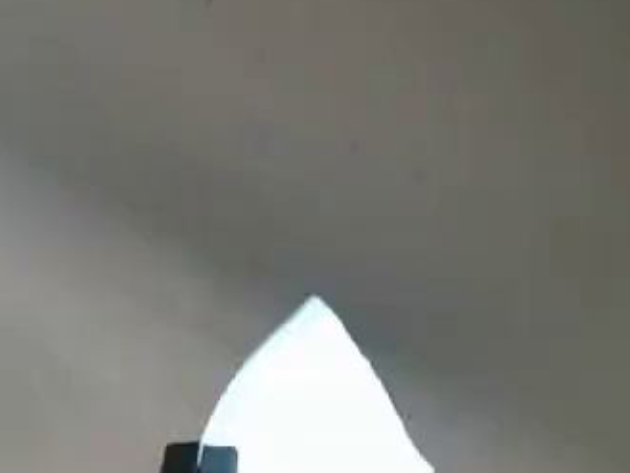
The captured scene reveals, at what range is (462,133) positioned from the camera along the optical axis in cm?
45.3

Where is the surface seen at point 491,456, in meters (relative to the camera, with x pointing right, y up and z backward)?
(0.122, -0.154, -0.533)

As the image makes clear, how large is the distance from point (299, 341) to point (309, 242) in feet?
0.952

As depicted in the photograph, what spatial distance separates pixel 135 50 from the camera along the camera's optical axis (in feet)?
1.380

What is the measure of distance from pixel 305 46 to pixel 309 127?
47mm

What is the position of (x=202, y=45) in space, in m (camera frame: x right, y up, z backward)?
(-0.066, 0.111, -0.423)

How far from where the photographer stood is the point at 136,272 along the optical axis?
46.7 centimetres

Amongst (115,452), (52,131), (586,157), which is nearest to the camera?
(52,131)

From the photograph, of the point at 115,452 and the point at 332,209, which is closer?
the point at 332,209

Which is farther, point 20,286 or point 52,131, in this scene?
point 20,286

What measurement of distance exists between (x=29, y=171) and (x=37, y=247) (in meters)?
0.050

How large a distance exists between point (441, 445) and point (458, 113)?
0.760 ft

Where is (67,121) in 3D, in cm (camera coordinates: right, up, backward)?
(-14.8, 6.9, -43.1)

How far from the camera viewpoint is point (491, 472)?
1.764 feet

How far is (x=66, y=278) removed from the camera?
465 millimetres

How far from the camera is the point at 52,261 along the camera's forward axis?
460 millimetres

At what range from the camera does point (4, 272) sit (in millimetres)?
460

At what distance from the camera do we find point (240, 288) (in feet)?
1.562

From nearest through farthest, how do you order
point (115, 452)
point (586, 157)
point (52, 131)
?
1. point (52, 131)
2. point (586, 157)
3. point (115, 452)

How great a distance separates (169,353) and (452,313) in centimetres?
18.8

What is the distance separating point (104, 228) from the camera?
17.94 inches

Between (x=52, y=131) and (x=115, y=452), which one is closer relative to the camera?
(x=52, y=131)

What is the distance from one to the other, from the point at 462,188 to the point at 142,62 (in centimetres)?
20.7
